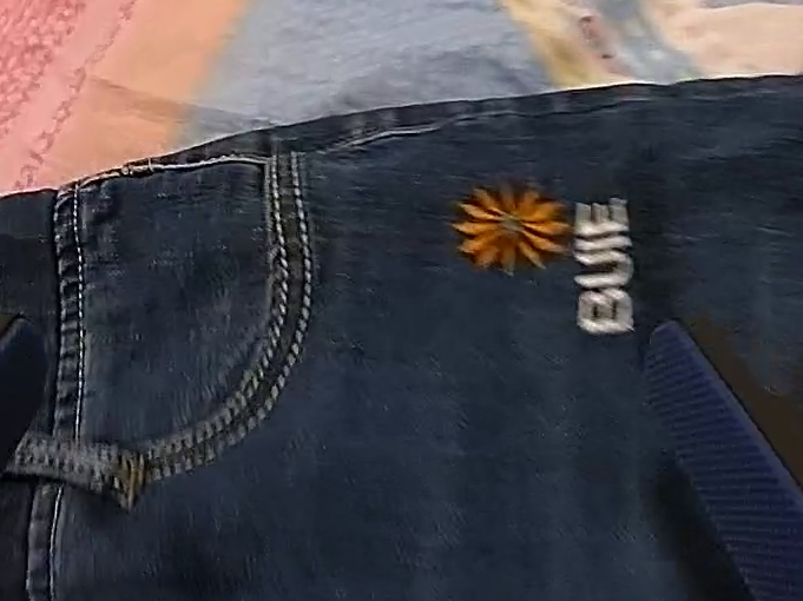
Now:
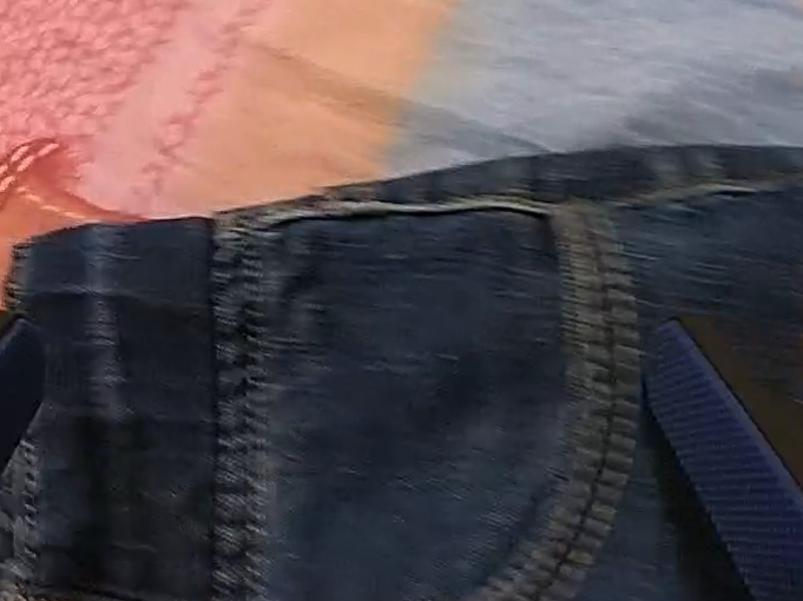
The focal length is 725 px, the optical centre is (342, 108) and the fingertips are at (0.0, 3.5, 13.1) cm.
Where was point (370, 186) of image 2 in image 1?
[155, 159]
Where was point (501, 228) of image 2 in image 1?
[233, 172]
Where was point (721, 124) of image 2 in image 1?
[409, 93]
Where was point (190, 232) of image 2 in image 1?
[42, 195]
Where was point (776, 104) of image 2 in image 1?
[458, 74]
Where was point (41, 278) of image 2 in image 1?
out of view
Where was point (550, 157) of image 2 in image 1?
[277, 128]
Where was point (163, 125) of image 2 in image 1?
[34, 140]
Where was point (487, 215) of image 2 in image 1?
[224, 166]
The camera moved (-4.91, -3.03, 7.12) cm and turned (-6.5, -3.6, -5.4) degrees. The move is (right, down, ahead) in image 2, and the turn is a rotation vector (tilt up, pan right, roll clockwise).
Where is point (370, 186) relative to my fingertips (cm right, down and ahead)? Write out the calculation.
In image 1: (155, 159)
Lens distortion: small
Corrected for the turn = (155, 159) rotated by (6.5, 3.6, 5.4) degrees = (203, 61)
Shift in x = 203 - 370 = -167 px
Pixels from centre = 203 - 342 = -139 px
Depth = (focal length * move right - pixels from centre * move ahead) / shift = (725 * (-4.91) - (-139) * 7.12) / (-167) = (-3559.75 - (-989.68)) / (-167) = -2570.07 / (-167) = 15.4 cm
Right of the camera = (x - centre x) * depth / focal length = (370 - 342) * 15.4 / 725 = 0.6 cm
Down from the camera = (y - centre y) * depth / focal length = (186 - 108) * 15.4 / 725 = 1.7 cm
Offset = (right, down, depth) - fingertips = (0.6, 1.7, 15.4) - (0.0, 3.5, 13.1) = (0.6, -1.8, 2.3) cm
If I closed now, would that point be between the fingertips? no
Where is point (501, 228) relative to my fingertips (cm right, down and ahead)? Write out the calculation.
In image 1: (233, 172)
Lens distortion: small
Corrected for the turn = (233, 172) rotated by (6.5, 3.6, 5.4) degrees = (278, 81)
Shift in x = 278 - 501 = -223 px
Pixels from centre = 278 - 342 = -64 px
Depth = (focal length * move right - pixels from centre * move ahead) / shift = (725 * (-4.91) - (-64) * 7.12) / (-223) = (-3559.75 - (-455.68)) / (-223) = -3104.07 / (-223) = 13.9 cm
Right of the camera = (x - centre x) * depth / focal length = (501 - 342) * 13.9 / 725 = 3.0 cm
Down from the camera = (y - centre y) * depth / focal length = (228 - 108) * 13.9 / 725 = 2.3 cm
Offset = (right, down, depth) - fingertips = (3.0, 2.3, 13.9) - (0.0, 3.5, 13.1) = (3.0, -1.2, 0.8) cm
If I closed now, would that point be between the fingertips? maybe
